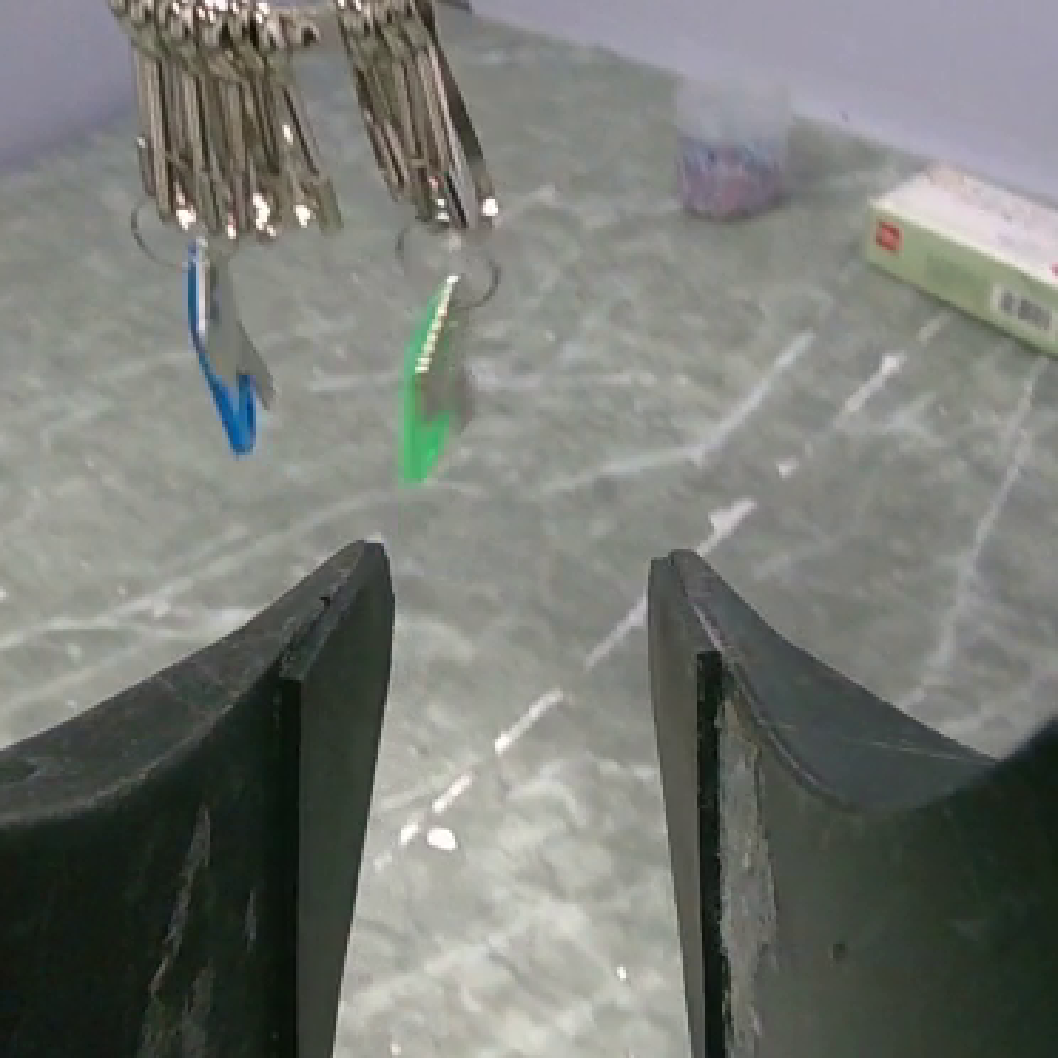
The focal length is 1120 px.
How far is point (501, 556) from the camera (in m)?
0.423
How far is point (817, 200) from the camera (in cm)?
59.2
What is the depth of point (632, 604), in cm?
40.2
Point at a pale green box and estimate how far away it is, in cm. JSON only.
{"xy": [1042, 274], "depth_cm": 47.2}
